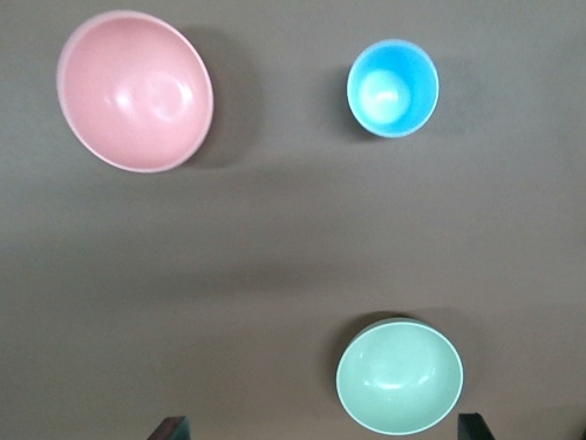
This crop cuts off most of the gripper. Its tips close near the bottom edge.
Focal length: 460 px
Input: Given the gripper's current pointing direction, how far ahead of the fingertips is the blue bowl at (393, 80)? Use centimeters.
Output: 30.6 centimeters
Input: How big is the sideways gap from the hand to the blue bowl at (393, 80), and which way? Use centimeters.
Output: right: 5.1 centimeters
